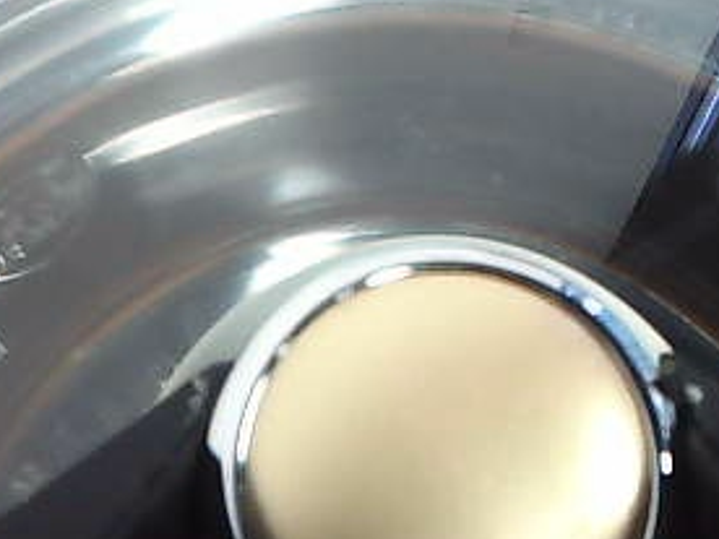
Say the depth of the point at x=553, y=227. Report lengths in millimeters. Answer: 218mm
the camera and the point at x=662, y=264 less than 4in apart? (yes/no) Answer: No
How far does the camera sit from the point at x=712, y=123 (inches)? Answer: 8.1in
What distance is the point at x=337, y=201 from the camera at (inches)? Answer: 8.6in
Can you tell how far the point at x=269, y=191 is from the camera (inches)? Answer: 8.6in
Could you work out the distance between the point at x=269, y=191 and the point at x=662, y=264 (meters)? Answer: 0.074m
